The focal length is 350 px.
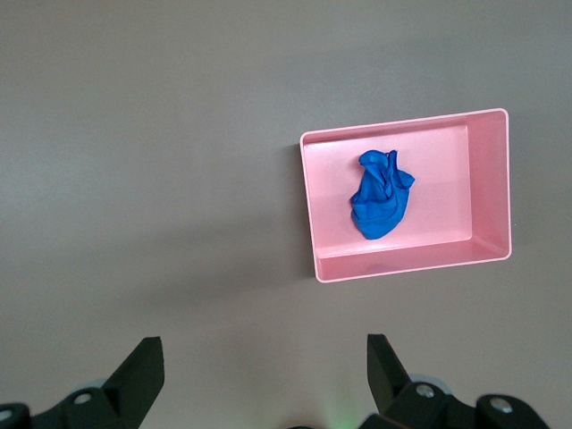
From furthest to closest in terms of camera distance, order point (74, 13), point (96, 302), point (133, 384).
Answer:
point (96, 302) → point (74, 13) → point (133, 384)

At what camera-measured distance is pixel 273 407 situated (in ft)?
2.336

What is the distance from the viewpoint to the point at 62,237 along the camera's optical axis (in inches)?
25.40

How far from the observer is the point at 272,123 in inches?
24.18

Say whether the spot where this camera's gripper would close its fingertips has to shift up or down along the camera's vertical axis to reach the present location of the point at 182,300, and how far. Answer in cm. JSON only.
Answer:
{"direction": "down", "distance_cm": 10.5}

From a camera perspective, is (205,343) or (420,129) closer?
(420,129)

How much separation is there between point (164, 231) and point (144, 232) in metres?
0.037

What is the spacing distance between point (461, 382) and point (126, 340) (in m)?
0.686

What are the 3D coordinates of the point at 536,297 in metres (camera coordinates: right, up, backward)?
(0.491, -0.161, -0.676)

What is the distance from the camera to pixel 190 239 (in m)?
0.648

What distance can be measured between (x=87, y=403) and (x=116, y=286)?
628 mm

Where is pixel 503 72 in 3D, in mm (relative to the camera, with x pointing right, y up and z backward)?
(379, 252, -603)

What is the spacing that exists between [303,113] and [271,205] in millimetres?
173

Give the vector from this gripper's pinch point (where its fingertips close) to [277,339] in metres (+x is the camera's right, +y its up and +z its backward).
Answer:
(-0.010, -0.185, -0.522)

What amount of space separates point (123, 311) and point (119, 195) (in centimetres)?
22.8

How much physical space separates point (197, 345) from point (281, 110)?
1.580 ft

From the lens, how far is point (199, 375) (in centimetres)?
69.8

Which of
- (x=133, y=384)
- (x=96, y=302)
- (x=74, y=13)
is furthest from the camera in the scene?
(x=96, y=302)

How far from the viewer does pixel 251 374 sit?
69.8 centimetres

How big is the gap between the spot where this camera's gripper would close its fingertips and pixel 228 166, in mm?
495

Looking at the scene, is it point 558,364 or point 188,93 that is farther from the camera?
point 558,364

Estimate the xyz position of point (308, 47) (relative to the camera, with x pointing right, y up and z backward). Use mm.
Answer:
(35, 290, -593)

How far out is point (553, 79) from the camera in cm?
60.6

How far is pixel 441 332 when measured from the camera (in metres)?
0.687

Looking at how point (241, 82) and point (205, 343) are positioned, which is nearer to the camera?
point (241, 82)

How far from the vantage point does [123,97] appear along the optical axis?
0.603 m

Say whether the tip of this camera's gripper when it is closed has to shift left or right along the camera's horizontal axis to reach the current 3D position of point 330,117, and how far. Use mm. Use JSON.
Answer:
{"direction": "right", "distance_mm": 85}
